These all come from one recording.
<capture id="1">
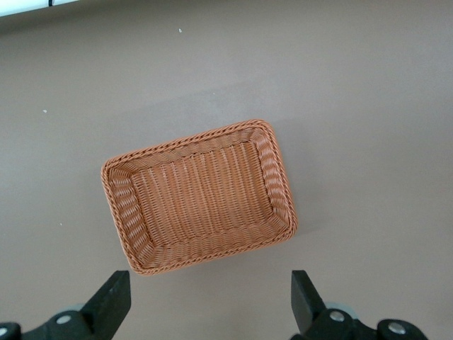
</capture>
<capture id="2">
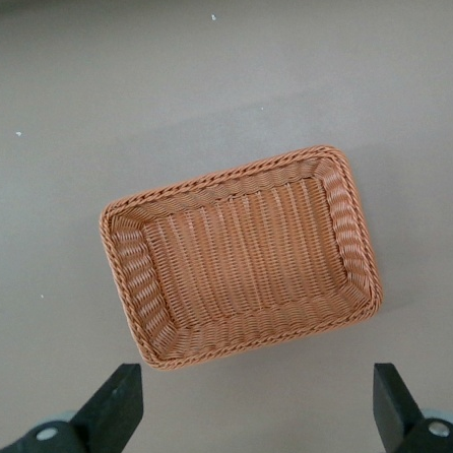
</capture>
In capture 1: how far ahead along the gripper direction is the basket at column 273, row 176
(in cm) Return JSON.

{"answer_cm": 38.3}

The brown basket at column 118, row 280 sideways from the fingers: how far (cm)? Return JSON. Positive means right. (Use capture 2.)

{"right_cm": -21.2}

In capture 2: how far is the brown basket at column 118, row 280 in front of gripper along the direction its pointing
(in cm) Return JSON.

{"answer_cm": 35.9}

